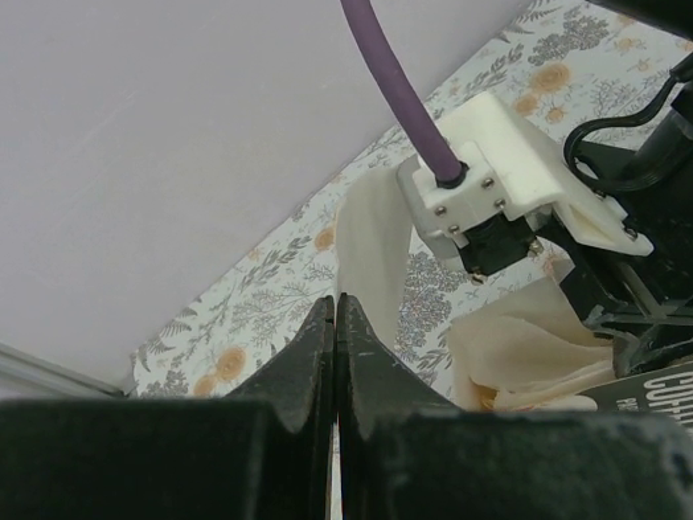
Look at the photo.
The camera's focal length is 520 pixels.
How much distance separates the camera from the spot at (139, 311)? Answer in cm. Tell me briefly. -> 63.6 centimetres from the camera.
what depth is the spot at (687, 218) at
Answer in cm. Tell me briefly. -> Roughly 17.5 centimetres.
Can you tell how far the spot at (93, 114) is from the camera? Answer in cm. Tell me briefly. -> I'd estimate 48.1 centimetres.
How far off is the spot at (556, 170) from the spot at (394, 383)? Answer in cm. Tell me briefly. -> I'd say 10.8 centimetres.
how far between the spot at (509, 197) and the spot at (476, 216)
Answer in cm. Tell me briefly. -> About 1.1 centimetres.
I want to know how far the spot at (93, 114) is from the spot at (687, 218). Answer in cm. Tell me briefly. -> approx 48.5 centimetres
